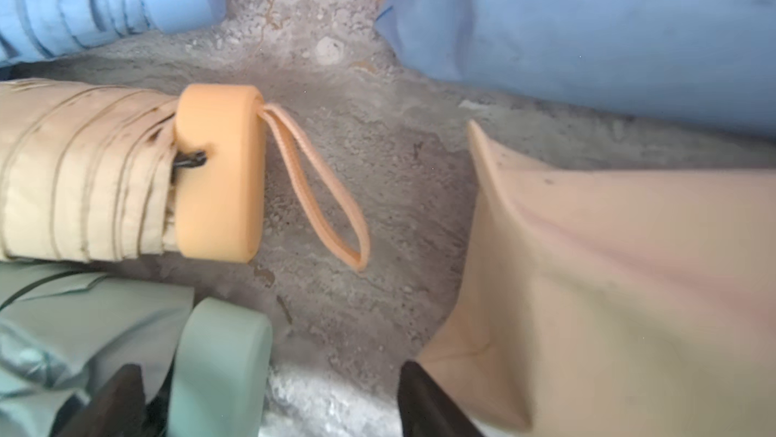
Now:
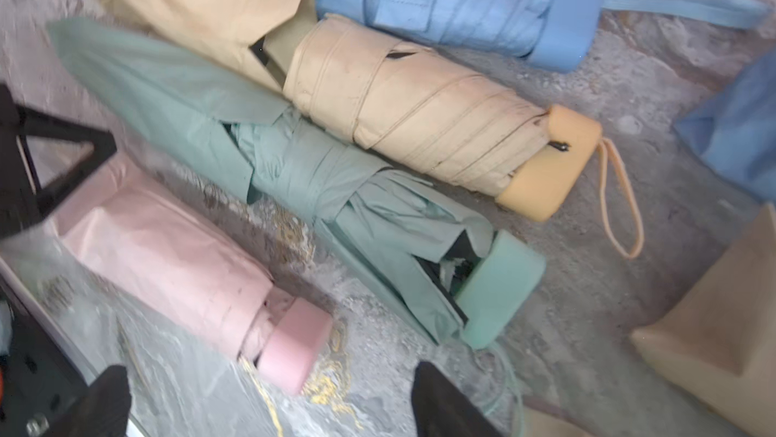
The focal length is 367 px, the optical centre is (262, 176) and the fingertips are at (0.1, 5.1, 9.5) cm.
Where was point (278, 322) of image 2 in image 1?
out of view
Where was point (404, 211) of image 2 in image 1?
[9, 387]
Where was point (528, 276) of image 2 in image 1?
[235, 367]
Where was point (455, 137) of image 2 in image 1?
[66, 211]
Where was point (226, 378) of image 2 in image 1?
out of view
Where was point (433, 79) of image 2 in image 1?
[2, 138]
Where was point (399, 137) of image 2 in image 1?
[17, 238]
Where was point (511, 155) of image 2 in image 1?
[143, 203]
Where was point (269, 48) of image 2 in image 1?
out of view
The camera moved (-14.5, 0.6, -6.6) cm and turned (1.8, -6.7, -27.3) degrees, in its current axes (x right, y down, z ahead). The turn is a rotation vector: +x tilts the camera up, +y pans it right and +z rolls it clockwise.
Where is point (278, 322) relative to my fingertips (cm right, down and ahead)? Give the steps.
Same point in image 1: out of view, so can't triangulate
Depth by eye ≈ 19.5 cm
Right of the camera ≈ 0.8 cm
Down from the camera ≈ 7.3 cm
Offset = (right, down, depth) − fingertips = (0.8, 7.3, 19.5) − (0.1, 5.1, 9.5) = (0.7, 2.2, 10.0) cm
If I closed now, would that point be between the fingertips? no
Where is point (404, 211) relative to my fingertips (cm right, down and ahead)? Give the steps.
Same point in image 1: (9, 387)
Lens distortion: small
Corrected for the turn = (9, 387) rotated by (-1.8, 6.7, 27.3) degrees = (0, 263)
Shift in x = 0 − 404 = -404 px
Pixels from centre = 0 − 262 = -262 px
Depth = (focal length × move right − pixels from centre × move ahead) ÷ shift = (367 × (-14.5) − (-262) × (-6.6)) ÷ (-404) = (-5321.5 − 1729.2) ÷ (-404) = -7050.7 ÷ (-404) = 17.5 cm
Right of the camera = (x − centre x) × depth ÷ focal length = (404 − 262) × 17.5 ÷ 367 = 6.8 cm
Down from the camera = (y − centre y) × depth ÷ focal length = (211 − 176) × 17.5 ÷ 367 = 1.7 cm
Offset = (right, down, depth) − fingertips = (6.8, 1.7, 17.5) − (0.1, 5.1, 9.5) = (6.7, -3.4, 8.0) cm
If I closed now, would that point be between the fingertips? no
